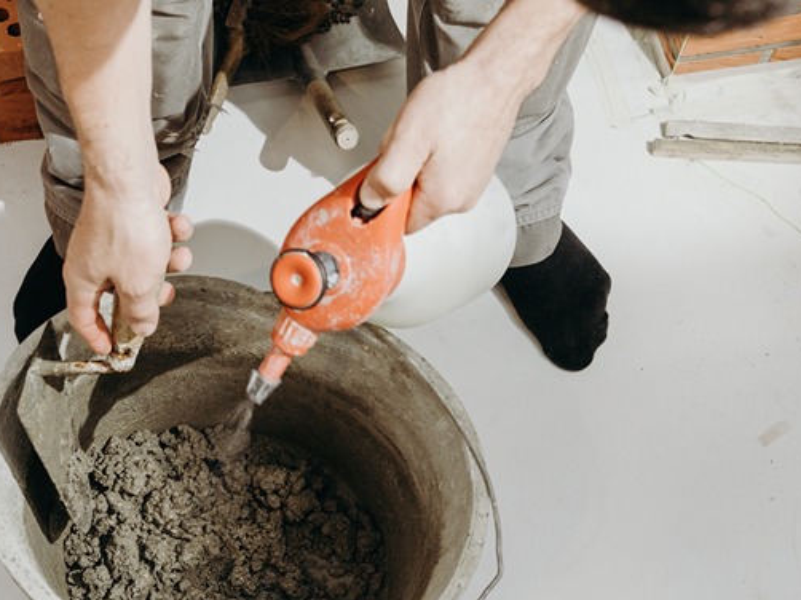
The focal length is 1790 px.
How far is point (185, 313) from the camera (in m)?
1.513
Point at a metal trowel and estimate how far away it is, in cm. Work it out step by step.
Pixel: (58, 406)
Endpoints: (71, 519), (106, 299)
Span in the image = √((106 − 71)² + (519 − 299)²) = 223 px
Real span ≈ 18.4 cm
Depth = focal length × real span / span in the image = 1790 × 18.4 / 223 = 147.7 cm
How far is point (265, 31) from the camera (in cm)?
189.0
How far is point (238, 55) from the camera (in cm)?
188.1
